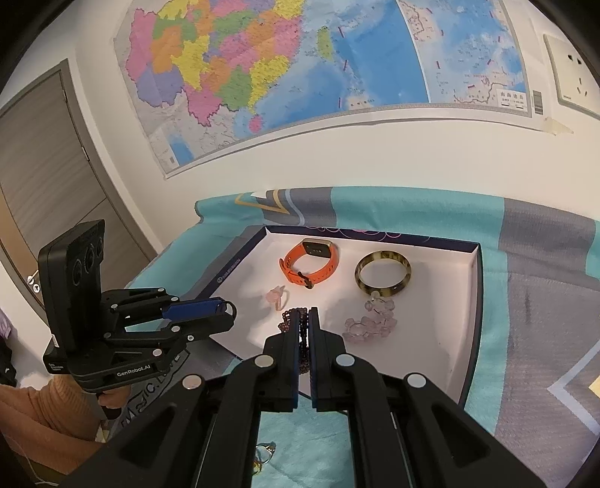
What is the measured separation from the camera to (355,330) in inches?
7.73

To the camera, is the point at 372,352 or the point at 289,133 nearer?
the point at 372,352

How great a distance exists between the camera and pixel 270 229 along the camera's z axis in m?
0.352

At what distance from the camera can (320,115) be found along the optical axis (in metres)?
0.278

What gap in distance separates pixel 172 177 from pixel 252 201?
0.403m

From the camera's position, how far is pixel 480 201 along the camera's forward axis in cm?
21.6

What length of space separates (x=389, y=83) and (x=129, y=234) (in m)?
1.526

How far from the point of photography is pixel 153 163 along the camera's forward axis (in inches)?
25.63

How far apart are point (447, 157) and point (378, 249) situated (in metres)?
0.150

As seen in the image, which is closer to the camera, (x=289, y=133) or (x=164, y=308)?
(x=164, y=308)

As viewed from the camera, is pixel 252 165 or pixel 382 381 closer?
pixel 382 381

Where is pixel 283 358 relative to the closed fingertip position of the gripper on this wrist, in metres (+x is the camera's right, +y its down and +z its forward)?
(-0.008, 0.001, -0.047)

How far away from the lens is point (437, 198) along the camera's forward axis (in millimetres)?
252

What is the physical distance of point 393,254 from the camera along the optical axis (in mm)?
246

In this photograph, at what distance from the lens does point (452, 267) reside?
0.210 meters

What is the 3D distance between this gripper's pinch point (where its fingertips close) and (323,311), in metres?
0.107

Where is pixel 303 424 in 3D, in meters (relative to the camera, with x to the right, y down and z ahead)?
(0.002, 0.132, 0.151)

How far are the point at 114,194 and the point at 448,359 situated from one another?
161.3cm

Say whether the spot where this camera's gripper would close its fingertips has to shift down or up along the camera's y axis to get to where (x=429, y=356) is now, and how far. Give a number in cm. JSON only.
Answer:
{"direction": "down", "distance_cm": 4.3}

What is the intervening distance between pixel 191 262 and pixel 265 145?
262 millimetres

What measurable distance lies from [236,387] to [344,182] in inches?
12.99

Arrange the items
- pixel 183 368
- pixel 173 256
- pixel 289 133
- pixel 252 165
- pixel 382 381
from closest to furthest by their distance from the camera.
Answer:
pixel 382 381 < pixel 183 368 < pixel 289 133 < pixel 252 165 < pixel 173 256

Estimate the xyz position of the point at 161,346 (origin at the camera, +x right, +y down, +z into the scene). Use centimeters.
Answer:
(-10.0, 6.2, 13.4)

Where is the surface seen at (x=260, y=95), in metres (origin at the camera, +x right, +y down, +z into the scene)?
(-0.066, -0.264, 0.296)

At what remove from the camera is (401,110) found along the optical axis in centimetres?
21.7

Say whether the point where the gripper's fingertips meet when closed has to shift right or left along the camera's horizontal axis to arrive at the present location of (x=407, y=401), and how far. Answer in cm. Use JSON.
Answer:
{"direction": "right", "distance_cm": 3.3}

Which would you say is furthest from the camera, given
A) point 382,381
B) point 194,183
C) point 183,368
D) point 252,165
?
point 194,183
